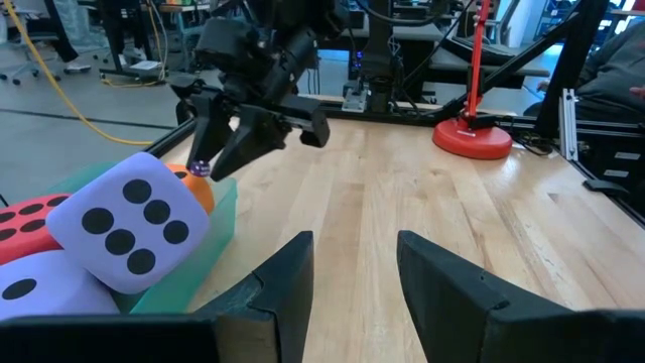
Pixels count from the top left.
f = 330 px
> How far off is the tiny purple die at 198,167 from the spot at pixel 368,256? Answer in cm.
20.4cm
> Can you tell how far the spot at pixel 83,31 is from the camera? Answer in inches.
175.3in
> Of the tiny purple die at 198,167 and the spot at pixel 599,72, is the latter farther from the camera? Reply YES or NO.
YES
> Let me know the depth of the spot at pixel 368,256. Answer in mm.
366mm
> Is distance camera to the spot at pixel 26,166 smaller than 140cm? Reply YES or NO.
NO
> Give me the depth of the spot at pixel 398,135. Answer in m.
0.677m
